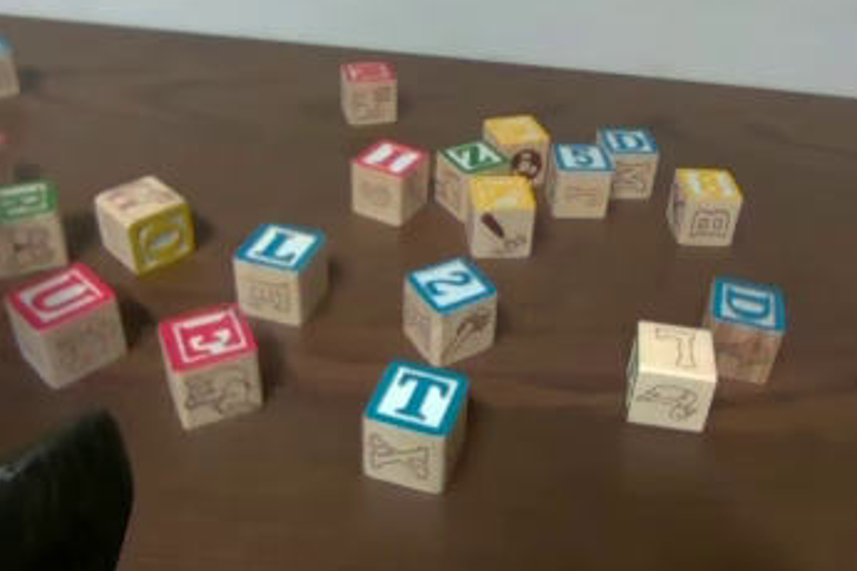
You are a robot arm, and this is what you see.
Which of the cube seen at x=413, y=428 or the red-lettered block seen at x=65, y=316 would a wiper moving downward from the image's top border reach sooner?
the red-lettered block
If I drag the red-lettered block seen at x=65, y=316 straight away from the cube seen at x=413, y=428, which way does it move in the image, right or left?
left
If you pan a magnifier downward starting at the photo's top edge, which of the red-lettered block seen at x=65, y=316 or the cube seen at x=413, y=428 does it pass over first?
the red-lettered block
